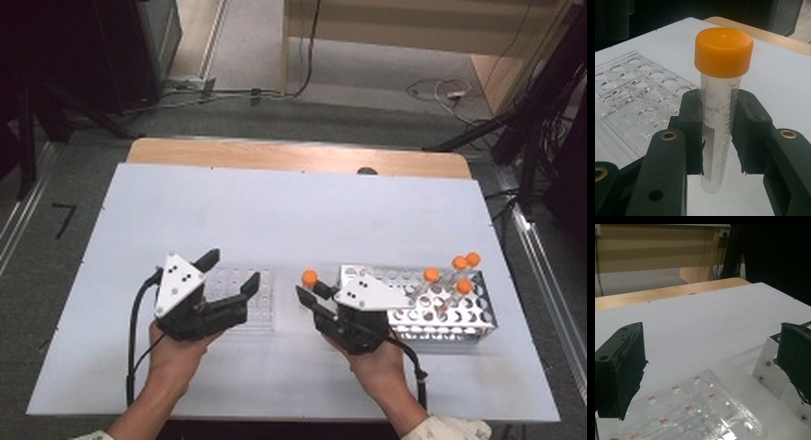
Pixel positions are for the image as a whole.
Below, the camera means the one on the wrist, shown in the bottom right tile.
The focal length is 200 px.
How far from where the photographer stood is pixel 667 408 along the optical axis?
0.163 m

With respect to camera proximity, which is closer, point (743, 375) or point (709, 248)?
point (743, 375)

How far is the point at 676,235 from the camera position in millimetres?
1574

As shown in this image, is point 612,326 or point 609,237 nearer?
point 612,326

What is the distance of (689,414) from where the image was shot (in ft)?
0.535

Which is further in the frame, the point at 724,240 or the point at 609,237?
the point at 724,240

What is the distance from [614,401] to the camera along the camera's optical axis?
0.068 metres

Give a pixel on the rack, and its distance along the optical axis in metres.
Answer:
(694, 413), 0.164 metres

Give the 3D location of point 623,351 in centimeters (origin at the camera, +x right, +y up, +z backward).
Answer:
(-3.1, -0.7, -7.4)

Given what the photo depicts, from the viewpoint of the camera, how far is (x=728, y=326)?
0.410 metres

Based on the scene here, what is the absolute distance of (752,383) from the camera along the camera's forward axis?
0.959 feet

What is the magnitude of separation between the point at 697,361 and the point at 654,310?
0.170m

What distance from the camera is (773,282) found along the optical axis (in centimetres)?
135.9

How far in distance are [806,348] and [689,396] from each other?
119 millimetres

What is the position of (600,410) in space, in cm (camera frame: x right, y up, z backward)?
(-3.8, -2.9, -7.0)

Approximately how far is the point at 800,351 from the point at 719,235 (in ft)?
6.211

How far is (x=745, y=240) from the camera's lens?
59.65 inches

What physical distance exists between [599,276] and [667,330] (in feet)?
4.272
